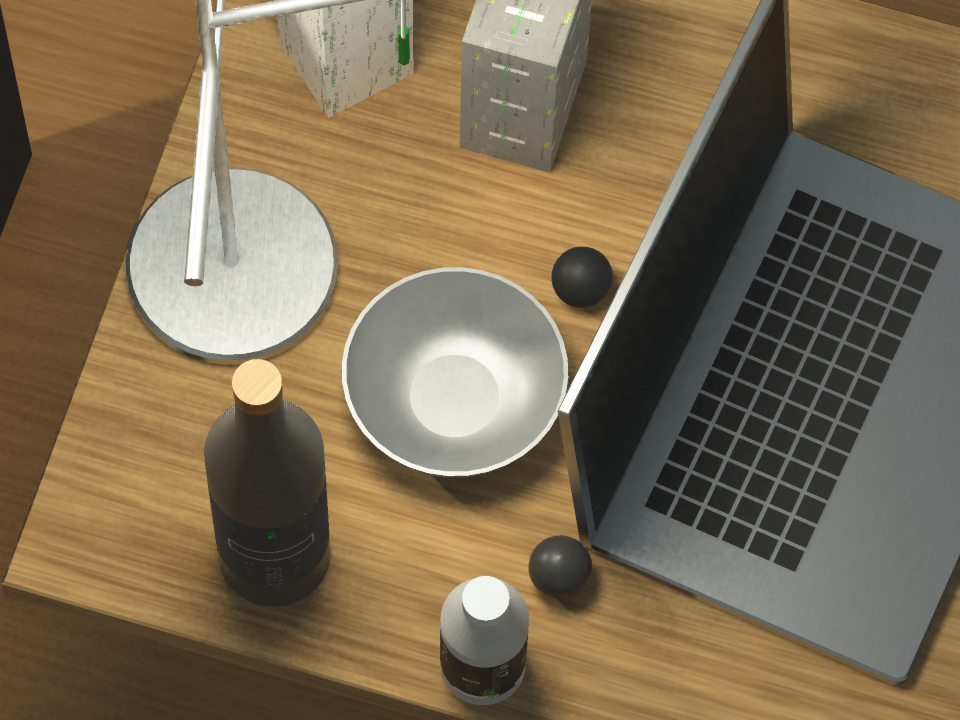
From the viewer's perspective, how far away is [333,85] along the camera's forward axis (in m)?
2.686

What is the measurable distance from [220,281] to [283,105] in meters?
0.150

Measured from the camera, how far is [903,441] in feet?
8.609

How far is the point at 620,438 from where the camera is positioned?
2.555 m

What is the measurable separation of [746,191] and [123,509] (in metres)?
0.480

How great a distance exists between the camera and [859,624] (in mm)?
2572

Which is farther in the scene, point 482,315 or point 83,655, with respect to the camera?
point 83,655

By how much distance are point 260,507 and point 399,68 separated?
43.8cm

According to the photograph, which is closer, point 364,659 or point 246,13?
point 246,13

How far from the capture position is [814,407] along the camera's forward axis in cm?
263.2

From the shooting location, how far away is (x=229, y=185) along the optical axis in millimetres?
2551

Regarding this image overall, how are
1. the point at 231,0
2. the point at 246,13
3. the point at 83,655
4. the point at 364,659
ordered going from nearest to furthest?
the point at 246,13, the point at 364,659, the point at 231,0, the point at 83,655

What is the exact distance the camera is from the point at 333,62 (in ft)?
8.710

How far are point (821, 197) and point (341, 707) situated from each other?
805mm

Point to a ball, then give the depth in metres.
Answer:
(560, 567), 2.553 metres

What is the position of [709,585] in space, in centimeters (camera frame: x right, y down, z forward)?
(15.4, 15.2, 258.1)

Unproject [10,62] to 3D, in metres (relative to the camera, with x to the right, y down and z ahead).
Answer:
(-0.405, -0.257, 3.315)

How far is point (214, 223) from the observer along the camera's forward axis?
2.679m

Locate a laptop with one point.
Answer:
[781, 384]
